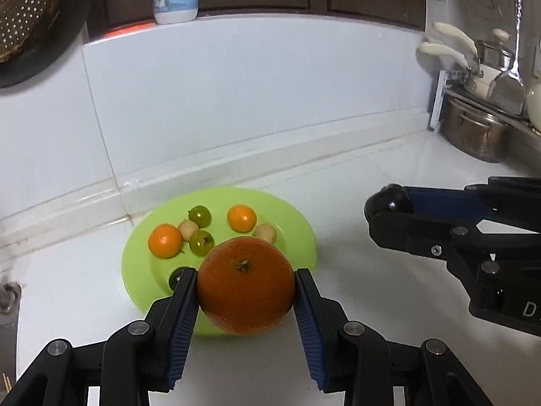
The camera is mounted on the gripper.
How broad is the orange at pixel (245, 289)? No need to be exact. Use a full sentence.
The real-world width of the orange at pixel (245, 289) is close to 4 centimetres.
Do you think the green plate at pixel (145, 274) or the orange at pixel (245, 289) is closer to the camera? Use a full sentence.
Depth-wise, of the green plate at pixel (145, 274) and the orange at pixel (245, 289), the nearer is the orange.
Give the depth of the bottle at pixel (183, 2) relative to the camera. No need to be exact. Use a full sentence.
Relative to the camera, the bottle at pixel (183, 2) sits at a depth of 28 centimetres.
